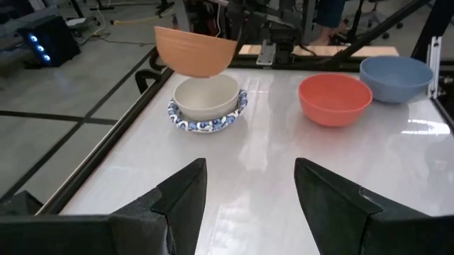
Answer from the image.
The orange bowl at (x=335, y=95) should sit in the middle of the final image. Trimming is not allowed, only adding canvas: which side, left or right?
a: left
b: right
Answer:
b
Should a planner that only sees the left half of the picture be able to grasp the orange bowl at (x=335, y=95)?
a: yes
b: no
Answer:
b
